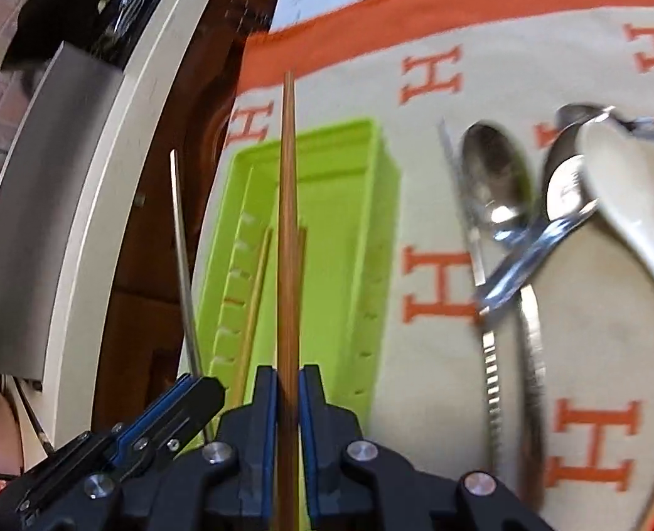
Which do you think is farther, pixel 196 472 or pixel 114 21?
pixel 114 21

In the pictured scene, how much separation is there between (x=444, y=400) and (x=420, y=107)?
0.19 metres

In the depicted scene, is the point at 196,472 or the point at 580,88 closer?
the point at 196,472

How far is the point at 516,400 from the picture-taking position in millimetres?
165

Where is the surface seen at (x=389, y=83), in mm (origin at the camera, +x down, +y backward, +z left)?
(-135, -262, -49)

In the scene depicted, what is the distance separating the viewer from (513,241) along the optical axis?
0.602 feet

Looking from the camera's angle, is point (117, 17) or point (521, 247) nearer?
point (521, 247)

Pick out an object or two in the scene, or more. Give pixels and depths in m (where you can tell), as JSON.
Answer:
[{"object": "orange-and-cream cloth", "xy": [599, 50]}, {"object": "green tray", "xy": [365, 245], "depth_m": 0.188}, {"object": "brown wooden chopstick", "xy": [285, 221]}, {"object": "white ceramic spoon", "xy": [641, 213]}]

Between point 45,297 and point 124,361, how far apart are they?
0.10 metres

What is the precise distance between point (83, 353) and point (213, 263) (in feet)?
0.53

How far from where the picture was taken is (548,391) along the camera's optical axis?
0.518ft

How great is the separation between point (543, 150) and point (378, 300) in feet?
0.43

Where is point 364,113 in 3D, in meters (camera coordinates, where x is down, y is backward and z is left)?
(-0.112, -0.269, -0.029)

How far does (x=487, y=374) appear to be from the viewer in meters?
0.18

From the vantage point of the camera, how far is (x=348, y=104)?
0.28 metres

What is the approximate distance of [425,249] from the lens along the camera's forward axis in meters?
0.22

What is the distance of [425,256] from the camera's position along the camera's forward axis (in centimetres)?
21.6

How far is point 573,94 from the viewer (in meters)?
0.18
